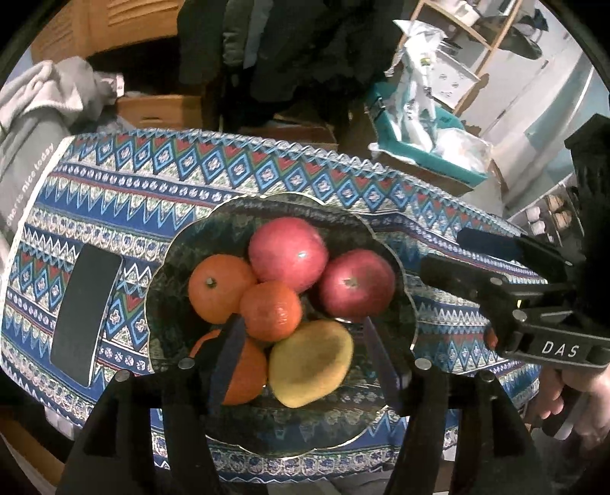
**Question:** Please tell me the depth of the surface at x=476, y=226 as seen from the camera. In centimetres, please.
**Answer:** 34.0 cm

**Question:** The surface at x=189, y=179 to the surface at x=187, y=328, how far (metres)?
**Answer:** 0.176 m

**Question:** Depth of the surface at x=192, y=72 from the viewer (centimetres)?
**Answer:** 34.4 cm

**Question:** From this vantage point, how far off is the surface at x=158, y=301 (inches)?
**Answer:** 6.7 in

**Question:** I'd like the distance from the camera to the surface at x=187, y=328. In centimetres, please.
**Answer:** 19.1 cm

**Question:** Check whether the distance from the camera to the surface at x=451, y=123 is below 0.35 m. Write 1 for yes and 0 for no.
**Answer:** 0

